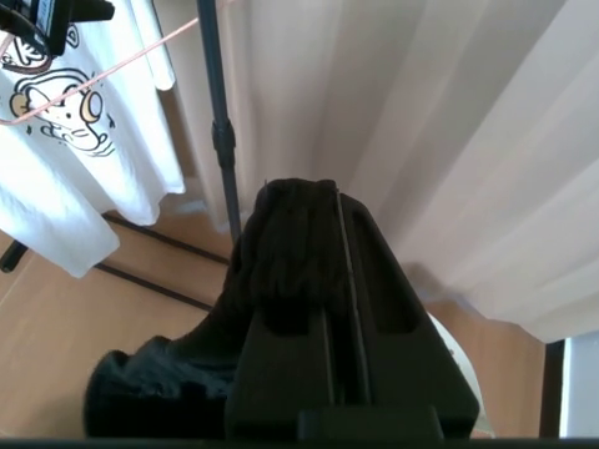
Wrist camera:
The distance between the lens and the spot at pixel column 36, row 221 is 75 centimeters.
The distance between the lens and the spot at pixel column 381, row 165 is 84 centimeters.
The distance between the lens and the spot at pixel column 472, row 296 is 125 centimeters.
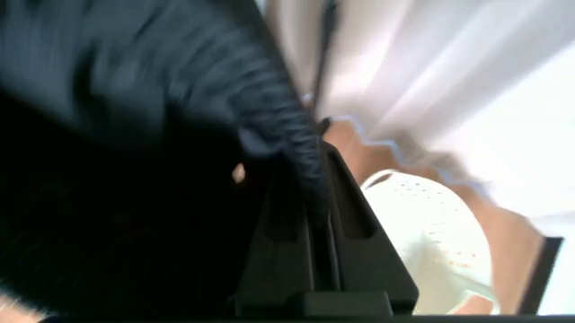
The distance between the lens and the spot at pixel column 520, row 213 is 112 centimeters.
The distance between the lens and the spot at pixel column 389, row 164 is 123 centimeters.
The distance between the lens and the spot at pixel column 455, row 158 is 103 centimeters.
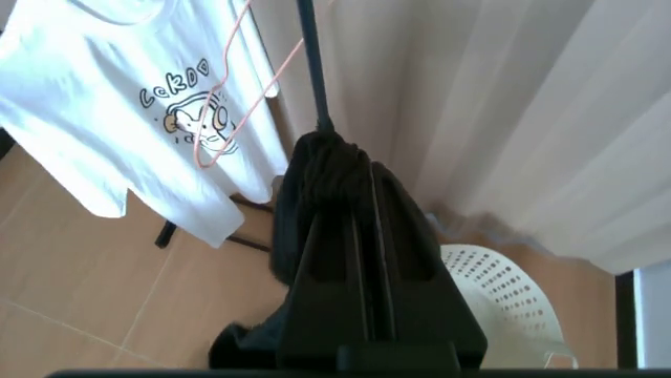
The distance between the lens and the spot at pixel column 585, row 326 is 117 centimeters.
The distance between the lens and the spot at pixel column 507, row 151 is 80 centimeters.
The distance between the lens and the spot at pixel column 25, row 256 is 142 centimeters.
